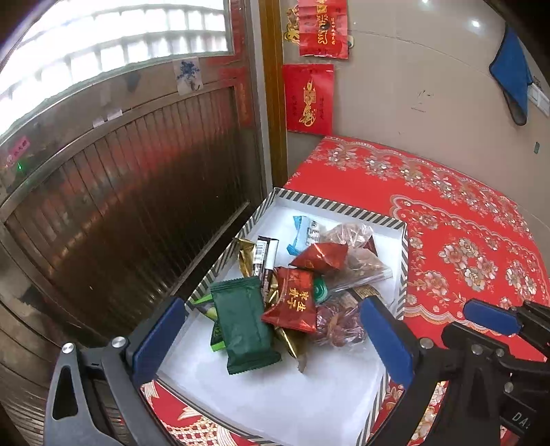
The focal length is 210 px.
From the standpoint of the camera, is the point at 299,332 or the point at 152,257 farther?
the point at 152,257

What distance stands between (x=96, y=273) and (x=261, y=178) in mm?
655

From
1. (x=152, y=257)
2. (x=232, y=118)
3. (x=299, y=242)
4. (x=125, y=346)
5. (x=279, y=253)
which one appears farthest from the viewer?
(x=232, y=118)

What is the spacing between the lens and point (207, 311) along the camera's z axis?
21.8 centimetres

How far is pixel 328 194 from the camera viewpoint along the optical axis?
0.397 metres

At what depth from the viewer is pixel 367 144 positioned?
0.588 meters

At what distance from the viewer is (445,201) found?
0.378 metres

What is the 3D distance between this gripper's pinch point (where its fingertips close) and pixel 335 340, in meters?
0.095

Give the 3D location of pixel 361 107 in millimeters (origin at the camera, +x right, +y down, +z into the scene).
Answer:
(292, -421, 553)

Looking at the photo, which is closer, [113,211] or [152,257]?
[113,211]

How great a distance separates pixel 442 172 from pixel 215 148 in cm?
69.0

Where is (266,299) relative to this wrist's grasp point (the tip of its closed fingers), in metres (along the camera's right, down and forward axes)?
(-0.006, 0.032, 0.086)

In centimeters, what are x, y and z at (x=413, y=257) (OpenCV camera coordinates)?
(22.4, 3.3, 27.8)

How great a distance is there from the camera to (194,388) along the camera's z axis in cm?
17.2

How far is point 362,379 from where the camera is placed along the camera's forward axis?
17.0 centimetres

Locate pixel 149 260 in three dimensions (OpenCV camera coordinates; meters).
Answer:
(-0.274, 0.054, 0.415)

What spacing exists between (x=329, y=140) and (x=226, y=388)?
67.7 cm

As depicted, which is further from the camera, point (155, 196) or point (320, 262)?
point (155, 196)

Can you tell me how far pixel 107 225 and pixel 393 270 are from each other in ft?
1.557

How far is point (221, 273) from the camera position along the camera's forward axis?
0.261 meters

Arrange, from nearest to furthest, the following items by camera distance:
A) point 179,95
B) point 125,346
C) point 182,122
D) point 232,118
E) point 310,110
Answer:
point 125,346
point 179,95
point 182,122
point 232,118
point 310,110

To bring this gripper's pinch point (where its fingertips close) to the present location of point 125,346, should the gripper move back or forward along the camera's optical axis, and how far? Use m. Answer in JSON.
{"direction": "back", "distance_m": 0.072}

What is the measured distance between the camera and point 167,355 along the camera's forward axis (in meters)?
0.195

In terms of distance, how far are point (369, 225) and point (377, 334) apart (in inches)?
10.04

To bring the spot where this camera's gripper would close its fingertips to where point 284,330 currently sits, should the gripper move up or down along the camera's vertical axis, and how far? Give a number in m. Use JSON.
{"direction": "down", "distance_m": 0.055}

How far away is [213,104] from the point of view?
43.6 cm

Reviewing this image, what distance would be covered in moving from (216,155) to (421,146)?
0.657m
